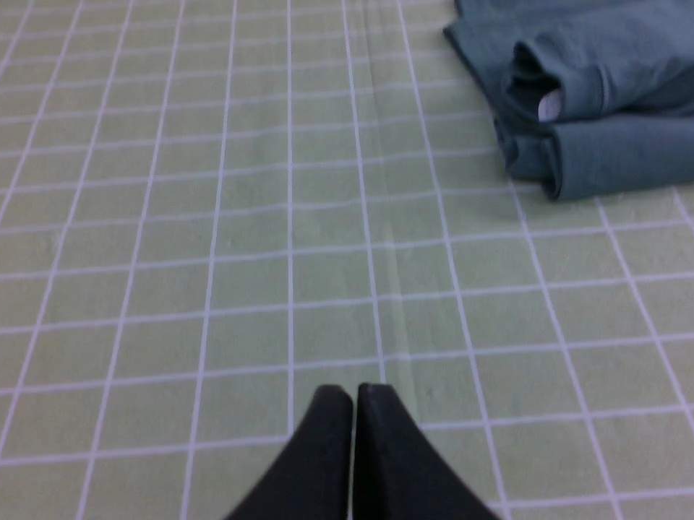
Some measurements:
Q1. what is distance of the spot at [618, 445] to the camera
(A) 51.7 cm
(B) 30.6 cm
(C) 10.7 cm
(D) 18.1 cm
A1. B

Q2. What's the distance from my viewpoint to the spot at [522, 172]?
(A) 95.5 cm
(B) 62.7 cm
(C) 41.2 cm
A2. C

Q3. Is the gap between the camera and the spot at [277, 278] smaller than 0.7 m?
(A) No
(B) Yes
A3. B

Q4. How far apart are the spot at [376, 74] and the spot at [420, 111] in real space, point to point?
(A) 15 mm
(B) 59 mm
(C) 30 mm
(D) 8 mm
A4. B

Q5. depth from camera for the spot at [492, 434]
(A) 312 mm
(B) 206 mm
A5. A

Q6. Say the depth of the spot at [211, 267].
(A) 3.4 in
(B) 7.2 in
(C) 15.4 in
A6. C

